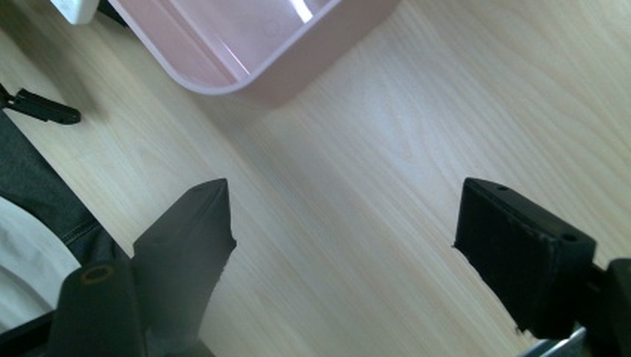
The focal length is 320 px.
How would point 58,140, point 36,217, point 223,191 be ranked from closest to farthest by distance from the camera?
point 223,191 < point 58,140 < point 36,217

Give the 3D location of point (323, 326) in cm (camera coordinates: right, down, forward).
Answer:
(0.8, 13.0, 28.3)

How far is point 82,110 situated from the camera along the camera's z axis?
0.270m

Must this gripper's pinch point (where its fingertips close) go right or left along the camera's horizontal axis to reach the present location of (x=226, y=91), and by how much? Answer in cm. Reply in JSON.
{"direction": "left", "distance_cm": 4.5}

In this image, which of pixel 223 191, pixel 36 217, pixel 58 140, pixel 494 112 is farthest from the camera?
pixel 36 217

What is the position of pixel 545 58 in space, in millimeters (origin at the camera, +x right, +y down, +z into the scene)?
(177, -92, 247)

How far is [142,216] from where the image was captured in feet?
0.910

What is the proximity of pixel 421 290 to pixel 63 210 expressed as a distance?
0.385m

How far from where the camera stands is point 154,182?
0.273 meters

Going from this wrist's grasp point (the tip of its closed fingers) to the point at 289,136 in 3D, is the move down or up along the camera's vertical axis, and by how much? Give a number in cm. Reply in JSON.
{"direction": "up", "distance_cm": 4.1}

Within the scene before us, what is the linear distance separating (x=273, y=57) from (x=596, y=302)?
4.82 inches

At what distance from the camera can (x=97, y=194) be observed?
27.7 cm

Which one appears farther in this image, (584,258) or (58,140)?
(58,140)

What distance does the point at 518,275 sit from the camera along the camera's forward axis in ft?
0.243

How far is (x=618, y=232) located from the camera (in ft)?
0.851

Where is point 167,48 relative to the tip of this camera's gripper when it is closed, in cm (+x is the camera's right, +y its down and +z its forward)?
(-7.9, -6.8, 4.0)

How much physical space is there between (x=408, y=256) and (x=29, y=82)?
351 mm

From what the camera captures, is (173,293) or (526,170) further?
(526,170)

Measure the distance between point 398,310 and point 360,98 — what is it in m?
0.182

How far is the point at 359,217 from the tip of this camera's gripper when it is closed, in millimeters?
162

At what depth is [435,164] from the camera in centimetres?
26.1

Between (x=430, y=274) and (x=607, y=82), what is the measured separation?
0.662ft

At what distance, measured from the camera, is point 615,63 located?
245mm

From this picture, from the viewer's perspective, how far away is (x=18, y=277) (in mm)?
324

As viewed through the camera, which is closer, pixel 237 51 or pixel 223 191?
pixel 223 191

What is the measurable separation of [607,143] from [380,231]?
190 mm

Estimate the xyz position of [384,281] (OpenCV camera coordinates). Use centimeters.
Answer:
(5.9, 8.9, 27.5)
